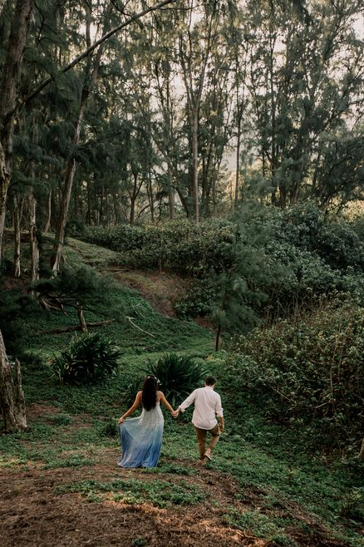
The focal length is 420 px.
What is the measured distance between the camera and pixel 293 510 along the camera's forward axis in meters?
4.62

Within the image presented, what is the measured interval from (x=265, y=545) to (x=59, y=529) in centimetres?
166

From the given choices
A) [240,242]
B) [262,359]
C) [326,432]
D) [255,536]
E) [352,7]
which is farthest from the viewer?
[352,7]

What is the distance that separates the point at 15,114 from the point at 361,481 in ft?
31.5

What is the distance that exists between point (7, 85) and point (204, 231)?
1332 cm

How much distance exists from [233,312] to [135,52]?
889cm

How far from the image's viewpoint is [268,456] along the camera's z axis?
6926 millimetres

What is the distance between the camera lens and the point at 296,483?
5706 mm

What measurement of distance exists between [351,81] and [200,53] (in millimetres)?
9491

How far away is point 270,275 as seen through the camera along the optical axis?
1530cm

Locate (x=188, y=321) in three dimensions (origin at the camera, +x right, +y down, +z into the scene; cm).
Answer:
(27, 204, 1780)

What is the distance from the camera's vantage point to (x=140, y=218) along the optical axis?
4432 cm

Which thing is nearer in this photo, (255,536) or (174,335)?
(255,536)

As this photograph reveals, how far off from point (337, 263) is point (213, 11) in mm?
15913

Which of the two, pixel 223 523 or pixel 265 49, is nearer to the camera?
pixel 223 523

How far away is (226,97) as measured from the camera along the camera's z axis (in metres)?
29.9

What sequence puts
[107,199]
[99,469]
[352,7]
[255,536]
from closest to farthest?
[255,536] < [99,469] < [352,7] < [107,199]

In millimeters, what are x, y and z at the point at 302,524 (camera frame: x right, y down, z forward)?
(1214, 2516, 4199)

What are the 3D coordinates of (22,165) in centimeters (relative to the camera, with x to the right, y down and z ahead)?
(-488, -328, 1264)

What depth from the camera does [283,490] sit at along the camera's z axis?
5.35 meters

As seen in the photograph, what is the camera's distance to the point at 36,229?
13.1m

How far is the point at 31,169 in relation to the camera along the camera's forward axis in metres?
13.5

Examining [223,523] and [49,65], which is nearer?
[223,523]
